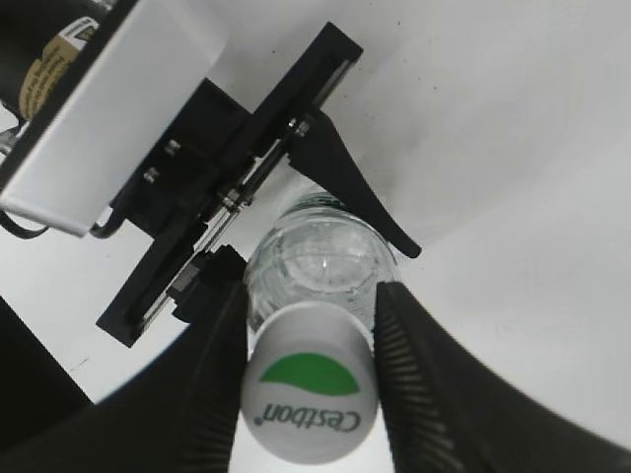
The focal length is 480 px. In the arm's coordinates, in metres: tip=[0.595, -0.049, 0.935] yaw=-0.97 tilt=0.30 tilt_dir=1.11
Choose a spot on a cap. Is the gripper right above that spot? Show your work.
Cap: pixel (308, 399)
Going straight down, the gripper lands at: (313, 319)
Error right in the picture ~ 0.002 m
Error up in the picture ~ -0.012 m
Picture right, in the arm's axes = (cos(yaw), sin(yaw)) = (cos(-0.97), sin(-0.97)) = (0.565, -0.825)
Picture up, in the arm's axes = (-sin(yaw), cos(yaw)) = (0.825, 0.565)
Move = error right * picture right + error up * picture up = 0.002 * (0.565, -0.825) + (-0.012) * (0.825, 0.565) = (-0.009, -0.008) m
New position = tip + move = (0.595, -0.049) + (-0.009, -0.008) = (0.586, -0.057) m
Distance to move = sqrt((-0.009)**2 + (-0.008)**2) = 0.012 m
Lined up (within 0.02 m)? 0.012 < 0.02, so yes
